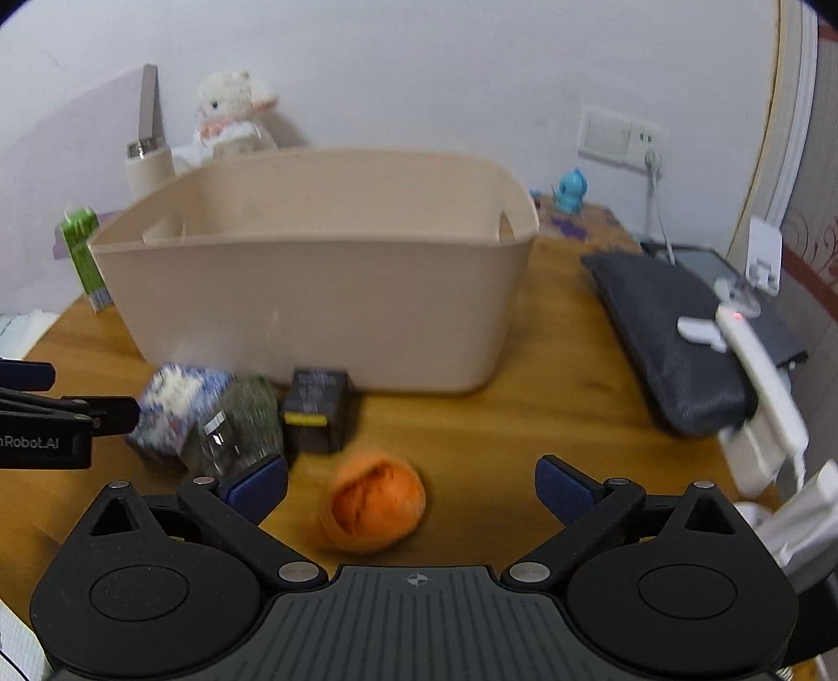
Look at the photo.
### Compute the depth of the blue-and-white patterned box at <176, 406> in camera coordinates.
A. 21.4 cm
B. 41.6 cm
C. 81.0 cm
A. 21.4 cm

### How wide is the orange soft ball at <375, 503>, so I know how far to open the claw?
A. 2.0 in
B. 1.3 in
A. 2.0 in

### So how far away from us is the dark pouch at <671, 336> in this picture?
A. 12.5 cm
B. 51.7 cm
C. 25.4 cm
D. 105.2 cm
C. 25.4 cm

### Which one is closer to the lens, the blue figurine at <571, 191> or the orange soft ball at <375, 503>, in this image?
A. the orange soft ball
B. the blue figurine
A. the orange soft ball

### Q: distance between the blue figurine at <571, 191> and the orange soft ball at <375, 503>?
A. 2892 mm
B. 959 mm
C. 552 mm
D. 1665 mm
C. 552 mm

